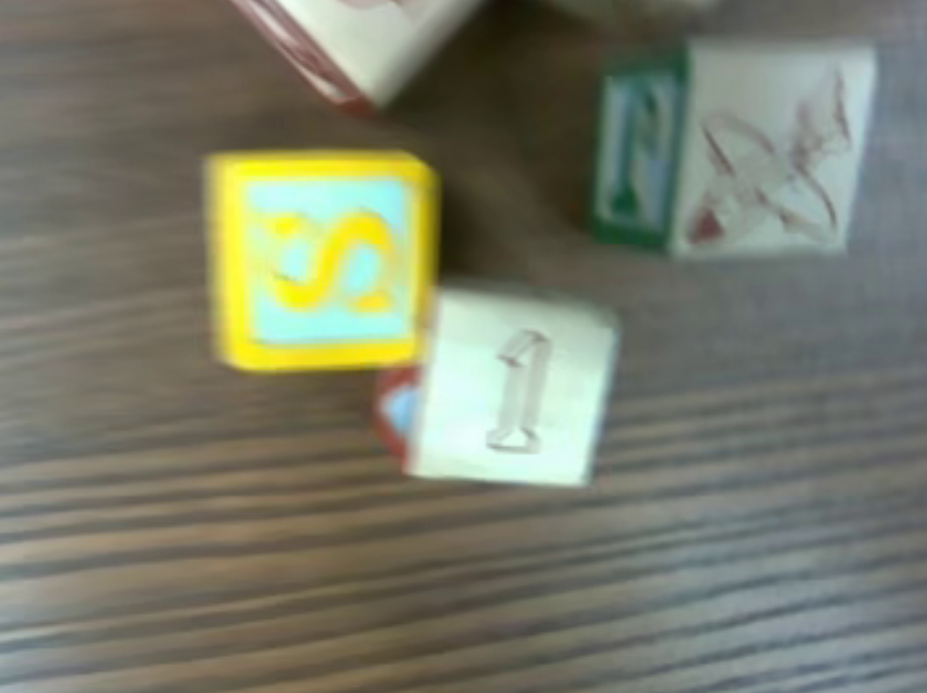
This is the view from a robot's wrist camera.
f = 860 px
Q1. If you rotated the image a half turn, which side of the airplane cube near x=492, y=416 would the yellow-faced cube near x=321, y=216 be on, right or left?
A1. right

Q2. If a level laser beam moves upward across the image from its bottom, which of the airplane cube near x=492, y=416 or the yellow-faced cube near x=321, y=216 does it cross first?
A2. the airplane cube

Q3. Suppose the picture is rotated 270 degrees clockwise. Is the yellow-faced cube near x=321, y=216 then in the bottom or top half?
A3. bottom

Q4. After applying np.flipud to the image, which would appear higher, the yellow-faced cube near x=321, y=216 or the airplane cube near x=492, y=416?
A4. the airplane cube

